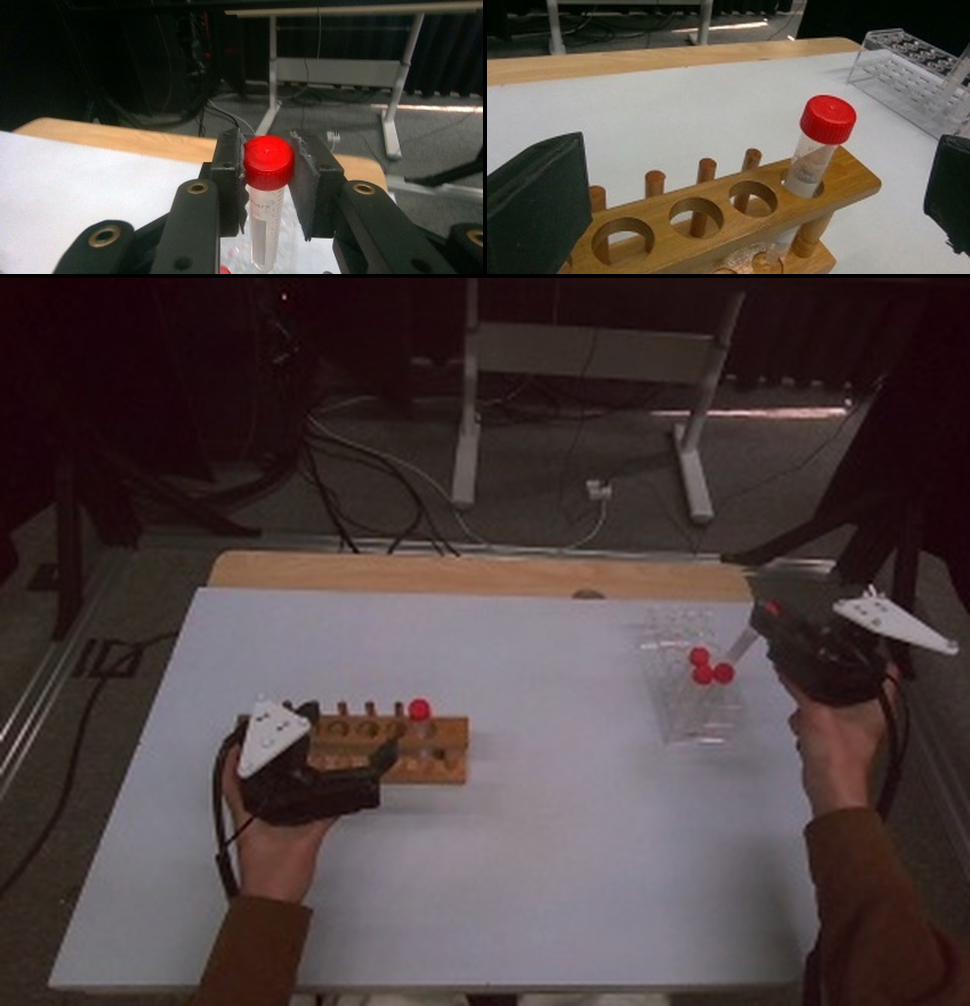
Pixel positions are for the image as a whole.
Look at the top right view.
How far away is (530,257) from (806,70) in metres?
0.462

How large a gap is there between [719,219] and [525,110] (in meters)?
0.251

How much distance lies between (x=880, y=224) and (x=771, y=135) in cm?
12.8

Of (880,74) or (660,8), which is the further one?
(660,8)

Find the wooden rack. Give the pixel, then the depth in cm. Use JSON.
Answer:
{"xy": [706, 252], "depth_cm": 13.4}

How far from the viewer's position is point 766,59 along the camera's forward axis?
54.2cm

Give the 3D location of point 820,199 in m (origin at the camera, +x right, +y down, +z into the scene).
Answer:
(0.045, 0.030, 0.168)

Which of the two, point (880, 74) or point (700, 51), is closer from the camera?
point (880, 74)

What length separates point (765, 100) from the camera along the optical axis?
40.1 cm

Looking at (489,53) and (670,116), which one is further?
(489,53)

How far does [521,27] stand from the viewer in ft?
5.871

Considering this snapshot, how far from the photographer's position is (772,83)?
43.7 cm

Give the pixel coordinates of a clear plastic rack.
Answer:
(912, 70)

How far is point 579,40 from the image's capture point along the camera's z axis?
176.2 centimetres

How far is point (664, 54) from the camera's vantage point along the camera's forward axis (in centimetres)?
49.4

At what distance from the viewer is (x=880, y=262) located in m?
0.249

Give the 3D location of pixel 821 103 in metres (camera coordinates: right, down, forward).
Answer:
(0.039, -0.014, 0.143)

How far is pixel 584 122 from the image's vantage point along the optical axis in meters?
0.314

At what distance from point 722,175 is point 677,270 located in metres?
0.162
